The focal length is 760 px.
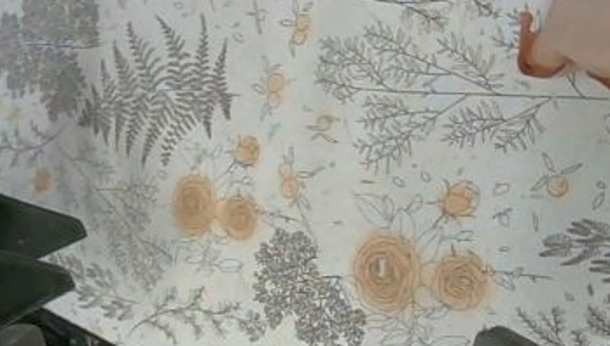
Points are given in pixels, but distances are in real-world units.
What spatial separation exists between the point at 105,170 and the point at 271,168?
0.517 ft

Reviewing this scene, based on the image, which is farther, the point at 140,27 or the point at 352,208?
the point at 140,27

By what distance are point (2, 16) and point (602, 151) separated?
0.496m

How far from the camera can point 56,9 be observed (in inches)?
22.71

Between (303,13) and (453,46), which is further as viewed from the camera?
(303,13)

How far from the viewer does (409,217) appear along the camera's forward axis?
381 mm

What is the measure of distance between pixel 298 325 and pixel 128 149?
0.184m

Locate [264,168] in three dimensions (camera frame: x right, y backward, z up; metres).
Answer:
(-0.024, -0.442, 0.002)

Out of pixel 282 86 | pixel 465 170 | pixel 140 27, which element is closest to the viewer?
pixel 465 170

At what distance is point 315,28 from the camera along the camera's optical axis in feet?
1.384

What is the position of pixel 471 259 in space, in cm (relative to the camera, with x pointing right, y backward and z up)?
(7.8, -36.0, -4.1)

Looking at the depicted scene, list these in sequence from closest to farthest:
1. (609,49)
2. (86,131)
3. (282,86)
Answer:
(609,49) → (282,86) → (86,131)

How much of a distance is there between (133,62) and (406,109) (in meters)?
0.218

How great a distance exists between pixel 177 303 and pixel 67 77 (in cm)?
20.0

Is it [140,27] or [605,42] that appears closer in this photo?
[605,42]

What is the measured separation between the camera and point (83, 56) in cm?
55.4

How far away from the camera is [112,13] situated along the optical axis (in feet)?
1.749

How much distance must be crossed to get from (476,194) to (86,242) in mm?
310

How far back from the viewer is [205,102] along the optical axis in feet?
1.557

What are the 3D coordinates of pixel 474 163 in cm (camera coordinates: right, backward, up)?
(7.9, -36.1, 0.4)

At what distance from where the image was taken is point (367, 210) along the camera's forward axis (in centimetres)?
39.8

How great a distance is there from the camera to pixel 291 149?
16.94 inches

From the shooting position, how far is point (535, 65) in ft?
1.032
